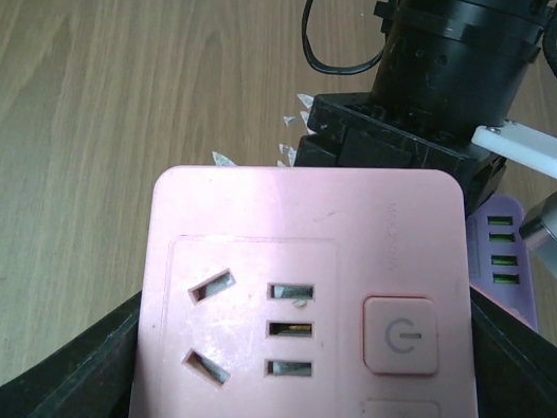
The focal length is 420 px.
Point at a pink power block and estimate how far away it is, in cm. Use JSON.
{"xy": [306, 288], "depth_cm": 7.5}
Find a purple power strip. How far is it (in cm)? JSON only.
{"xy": [500, 269], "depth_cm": 21.2}
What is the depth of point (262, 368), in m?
0.072
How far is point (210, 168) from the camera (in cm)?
8.0
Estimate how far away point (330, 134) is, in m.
0.157
